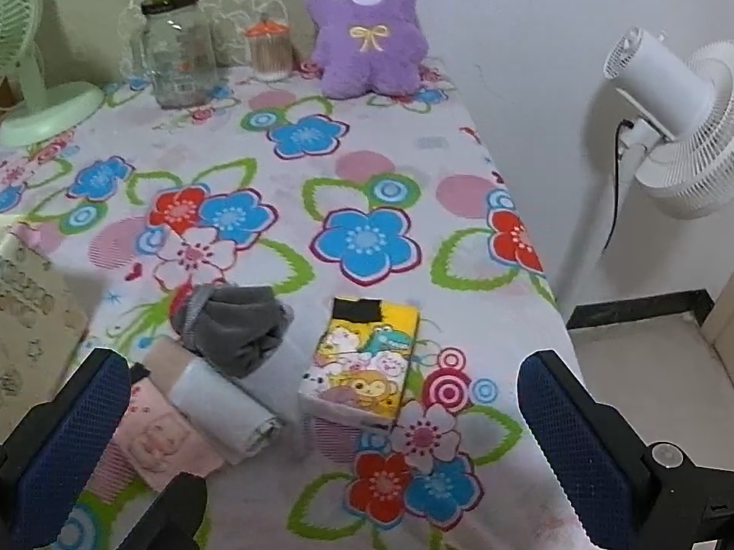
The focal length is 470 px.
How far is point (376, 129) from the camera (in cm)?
47.7
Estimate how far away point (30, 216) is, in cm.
40.8
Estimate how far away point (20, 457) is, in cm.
6.5
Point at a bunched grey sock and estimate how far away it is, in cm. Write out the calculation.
Position in the image: (239, 320)
Edges: (192, 290), (274, 353)
Apparent span = sqrt((274 - 192)^2 + (353 - 290)^2) = 103 px
Real span: about 6.1 cm
Distance from the camera = focal length * real span / apparent span = 470 * 6.1 / 103 = 27.8 cm
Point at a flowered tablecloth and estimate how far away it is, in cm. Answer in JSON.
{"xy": [365, 240], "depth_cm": 34.8}
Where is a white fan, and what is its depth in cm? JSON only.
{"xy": [700, 126], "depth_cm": 47.2}
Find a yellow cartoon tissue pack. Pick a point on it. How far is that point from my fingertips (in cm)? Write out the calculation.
Where the fingertips would meet: pixel (326, 349), depth: about 12.9 cm
Yellow cartoon tissue pack: pixel (365, 362), depth: about 23.5 cm
Ahead = object depth - fingertip depth = 23.5 - 12.9 = 10.6 cm
Right of the fingertips: about 2.1 cm
Down from the fingertips: about 3.7 cm
Straight-line distance = sqrt(ahead^2 + right^2 + down^2) = sqrt(10.6^2 + 2.1^2 + 3.7^2) = 11.4 cm
